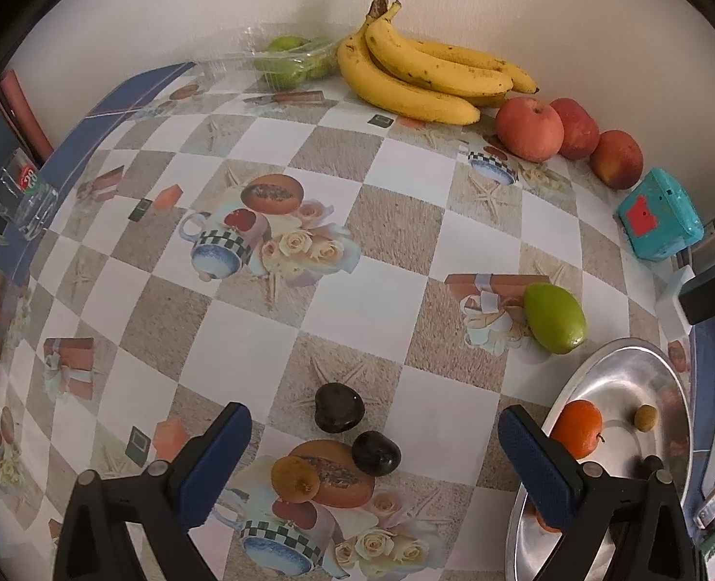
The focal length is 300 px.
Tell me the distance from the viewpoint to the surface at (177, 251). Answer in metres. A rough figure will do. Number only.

0.20

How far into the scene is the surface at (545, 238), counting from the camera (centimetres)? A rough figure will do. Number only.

21

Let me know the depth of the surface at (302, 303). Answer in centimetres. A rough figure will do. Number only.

18

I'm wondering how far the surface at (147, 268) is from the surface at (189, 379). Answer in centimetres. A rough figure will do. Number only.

10

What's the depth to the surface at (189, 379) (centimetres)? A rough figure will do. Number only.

16

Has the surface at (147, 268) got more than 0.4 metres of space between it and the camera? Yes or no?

No

